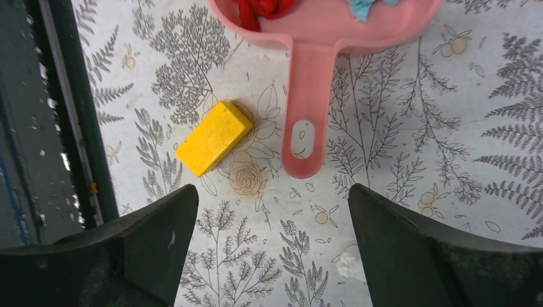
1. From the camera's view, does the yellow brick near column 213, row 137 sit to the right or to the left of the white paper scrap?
left
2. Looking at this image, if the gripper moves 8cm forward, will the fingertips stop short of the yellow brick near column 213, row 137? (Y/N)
N
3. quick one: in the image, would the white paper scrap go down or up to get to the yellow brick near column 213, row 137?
up
